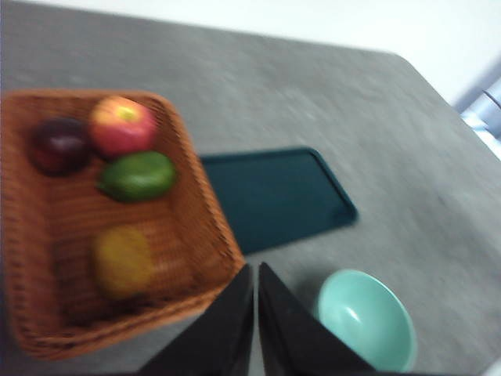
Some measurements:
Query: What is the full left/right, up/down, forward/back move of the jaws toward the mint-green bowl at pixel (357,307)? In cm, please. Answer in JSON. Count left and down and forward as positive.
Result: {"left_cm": -12.4, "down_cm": 22.2, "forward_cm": 25.8}
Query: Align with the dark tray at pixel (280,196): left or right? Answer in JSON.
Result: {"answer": "right"}
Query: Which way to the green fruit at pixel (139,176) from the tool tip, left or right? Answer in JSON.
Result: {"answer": "left"}
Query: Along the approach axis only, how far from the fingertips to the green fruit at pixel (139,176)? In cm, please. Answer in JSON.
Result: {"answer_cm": 26.1}
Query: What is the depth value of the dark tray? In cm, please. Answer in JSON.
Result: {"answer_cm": 53.0}
